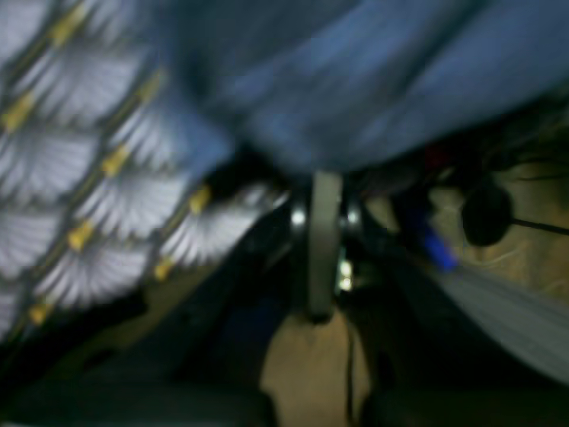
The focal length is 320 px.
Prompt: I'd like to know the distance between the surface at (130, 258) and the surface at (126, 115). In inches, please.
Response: 1.9in

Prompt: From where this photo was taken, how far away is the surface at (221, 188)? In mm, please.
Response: 120mm

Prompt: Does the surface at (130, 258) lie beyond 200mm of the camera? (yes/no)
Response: No

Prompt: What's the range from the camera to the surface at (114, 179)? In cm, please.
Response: 11.3cm

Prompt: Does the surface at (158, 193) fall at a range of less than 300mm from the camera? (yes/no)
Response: Yes

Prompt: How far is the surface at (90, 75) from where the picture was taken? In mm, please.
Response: 107mm

